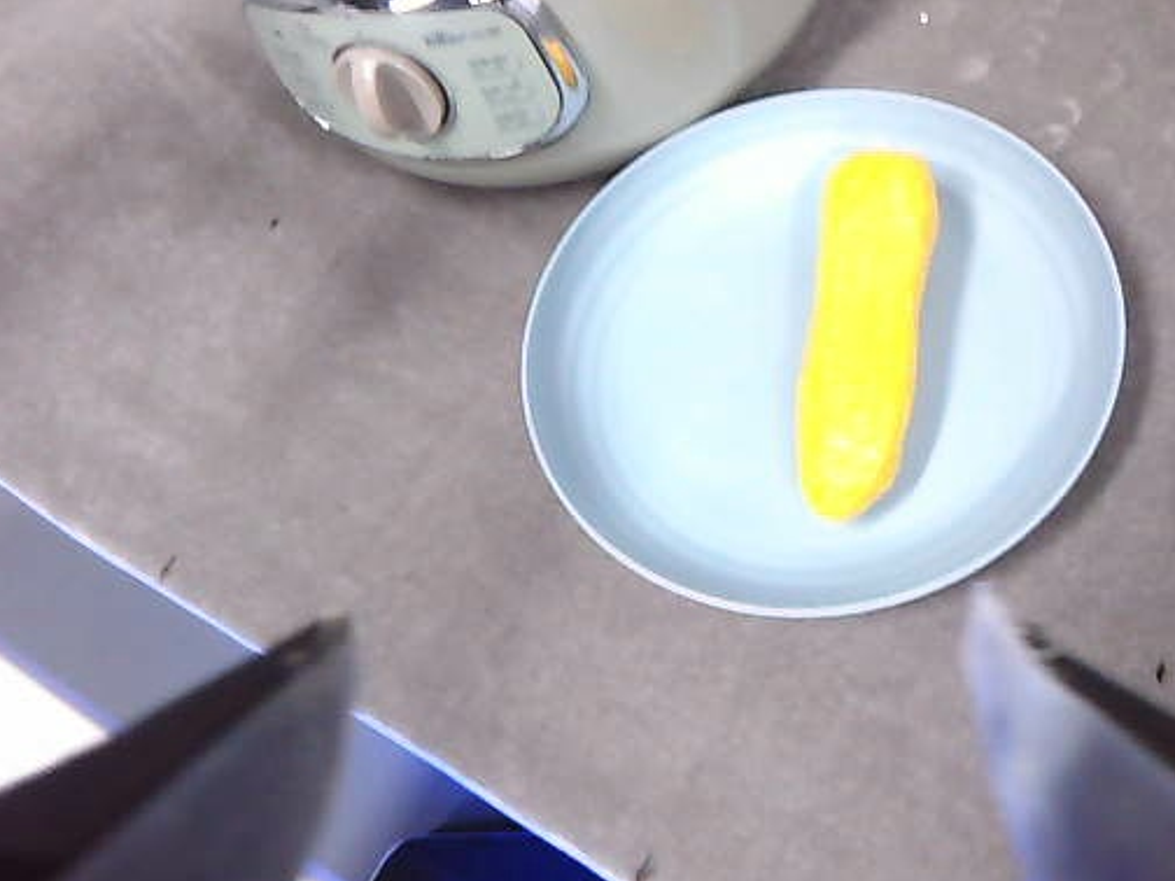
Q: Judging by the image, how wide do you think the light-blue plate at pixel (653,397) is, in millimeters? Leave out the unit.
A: 201
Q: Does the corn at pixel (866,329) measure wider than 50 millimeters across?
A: Nope.
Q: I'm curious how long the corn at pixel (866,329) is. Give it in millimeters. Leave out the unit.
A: 126
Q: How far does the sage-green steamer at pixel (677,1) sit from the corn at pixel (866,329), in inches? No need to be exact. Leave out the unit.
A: 5
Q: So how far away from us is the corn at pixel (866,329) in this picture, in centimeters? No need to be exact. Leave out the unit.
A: 33
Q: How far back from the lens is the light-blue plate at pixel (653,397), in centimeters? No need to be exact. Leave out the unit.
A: 38
